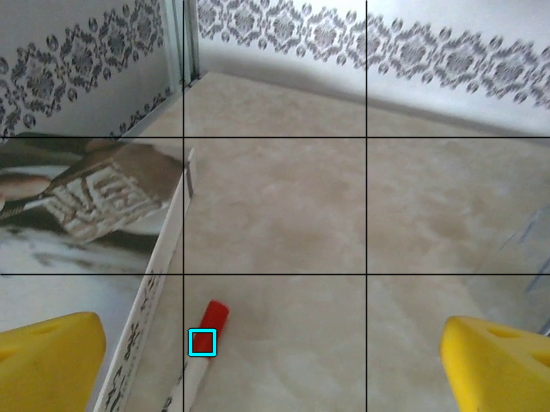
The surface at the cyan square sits 14.4cm from the gripper's fingertips.
